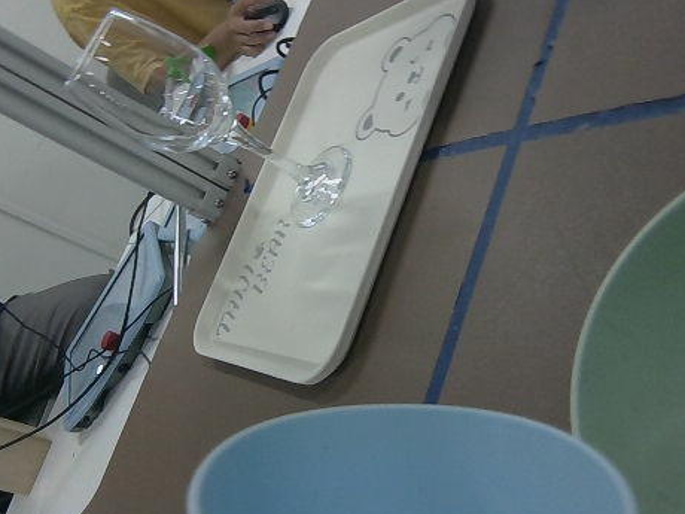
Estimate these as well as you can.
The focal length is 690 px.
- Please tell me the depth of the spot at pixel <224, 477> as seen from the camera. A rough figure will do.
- around 6 in
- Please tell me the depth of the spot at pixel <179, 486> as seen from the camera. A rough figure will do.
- around 21 in
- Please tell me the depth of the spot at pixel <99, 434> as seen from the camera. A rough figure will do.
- around 40 in
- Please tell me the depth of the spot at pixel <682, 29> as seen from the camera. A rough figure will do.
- around 13 in
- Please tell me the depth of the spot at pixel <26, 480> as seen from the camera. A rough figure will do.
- around 46 in
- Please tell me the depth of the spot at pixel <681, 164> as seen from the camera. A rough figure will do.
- around 11 in
